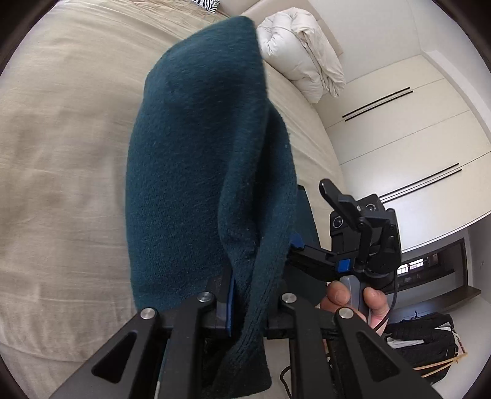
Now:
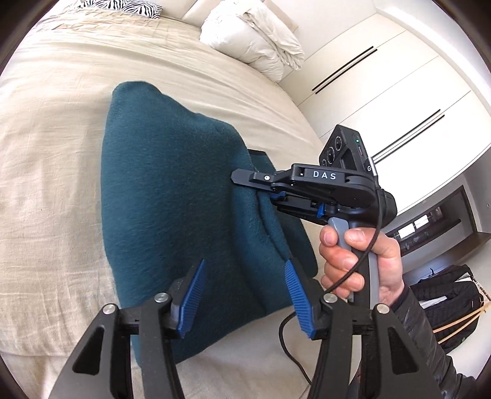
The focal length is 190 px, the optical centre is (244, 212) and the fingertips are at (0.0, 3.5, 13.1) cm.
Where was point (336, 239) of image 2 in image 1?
[348, 299]
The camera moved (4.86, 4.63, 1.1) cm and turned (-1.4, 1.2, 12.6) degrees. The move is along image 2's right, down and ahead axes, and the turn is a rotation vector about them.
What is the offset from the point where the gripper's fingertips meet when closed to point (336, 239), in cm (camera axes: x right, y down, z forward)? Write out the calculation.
In image 1: (348, 299)
Lens distortion: too large to triangulate
Depth by eye ~ 15.1 cm
Right of the camera ~ 8.1 cm
Down from the camera ~ 2.4 cm
From the fingertips = (right, down, depth) - fingertips = (8.1, 2.4, 15.1) - (0.0, 3.5, 13.1) = (8.1, -1.1, 2.0) cm
Would closing now pinch that exact spot? no
